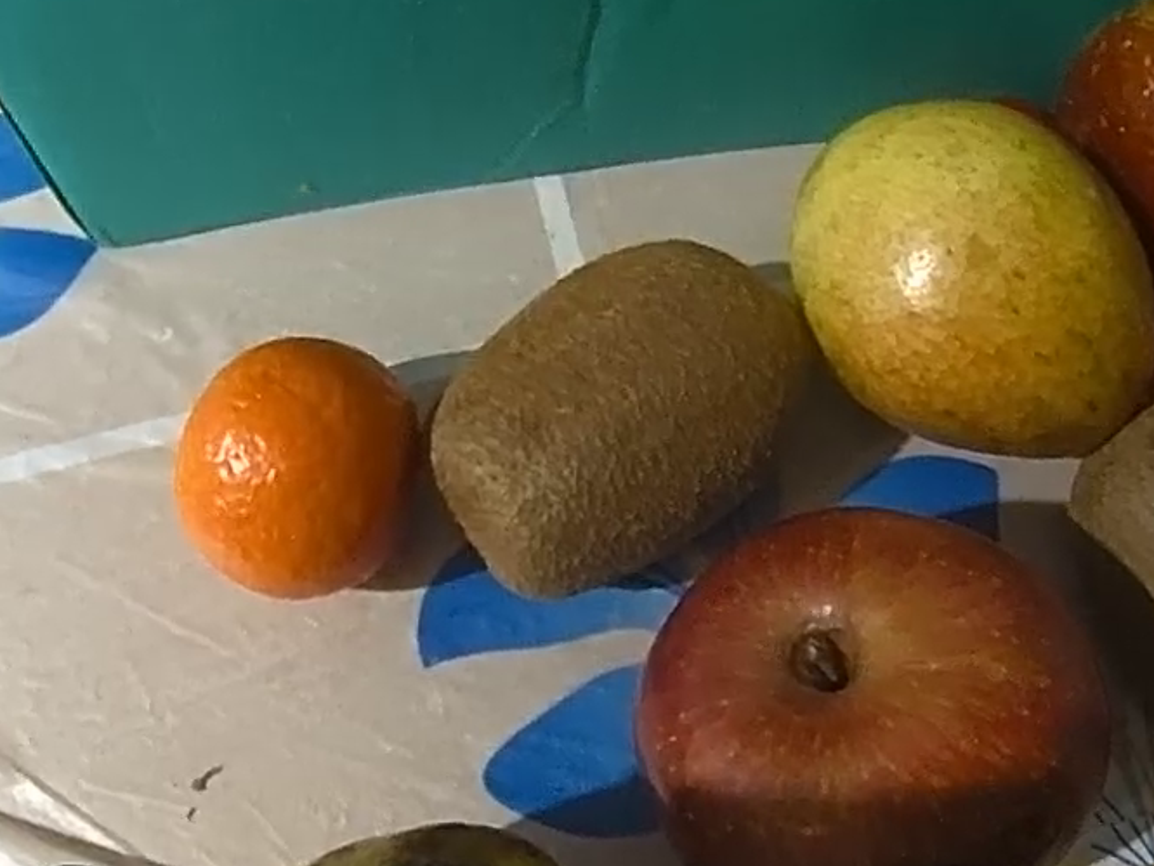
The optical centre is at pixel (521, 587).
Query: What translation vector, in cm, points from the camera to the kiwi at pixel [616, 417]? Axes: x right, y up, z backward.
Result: [1.7, 2.2, -19.7]
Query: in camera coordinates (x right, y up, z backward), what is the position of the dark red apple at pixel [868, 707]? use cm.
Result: [4.7, -1.9, -16.5]
